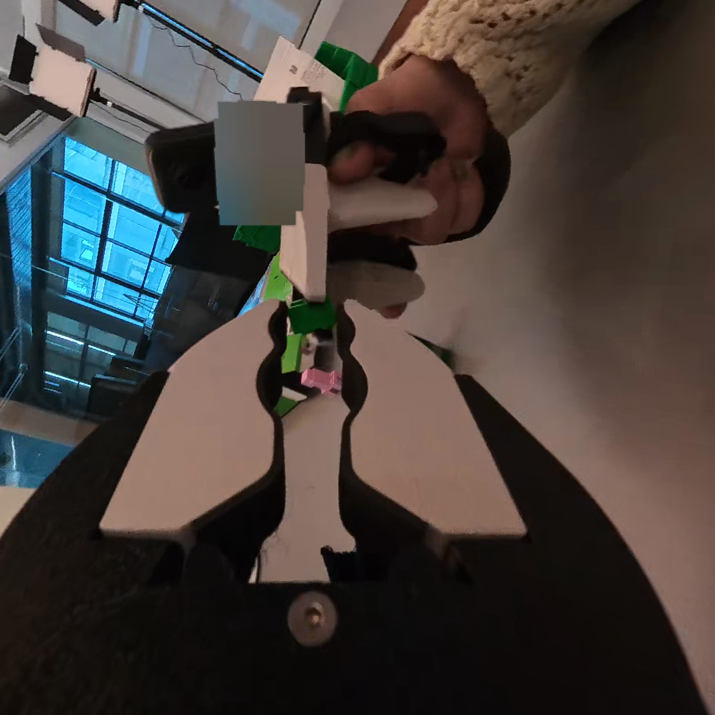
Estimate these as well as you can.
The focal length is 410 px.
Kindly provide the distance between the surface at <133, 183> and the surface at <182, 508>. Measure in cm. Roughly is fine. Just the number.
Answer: 522
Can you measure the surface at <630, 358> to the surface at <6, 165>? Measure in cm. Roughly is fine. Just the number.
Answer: 413
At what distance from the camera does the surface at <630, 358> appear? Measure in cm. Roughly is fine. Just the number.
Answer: 19
